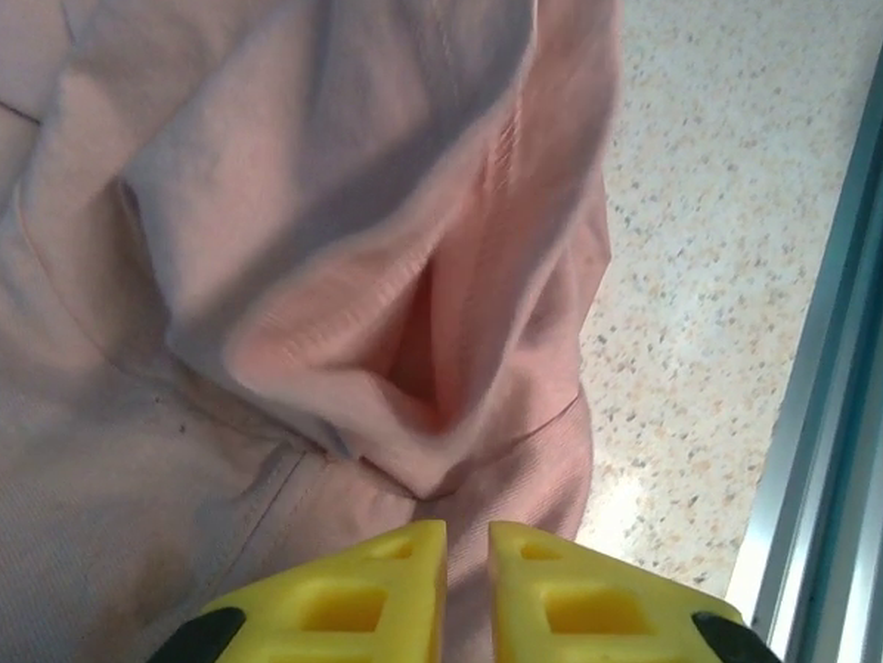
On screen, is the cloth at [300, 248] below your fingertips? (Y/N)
N.
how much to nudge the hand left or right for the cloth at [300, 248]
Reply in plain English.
I'd say 4 cm left.
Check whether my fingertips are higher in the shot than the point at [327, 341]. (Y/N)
N.
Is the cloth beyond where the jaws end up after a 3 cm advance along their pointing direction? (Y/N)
Y
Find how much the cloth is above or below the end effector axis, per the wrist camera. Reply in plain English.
Go 3 cm up.
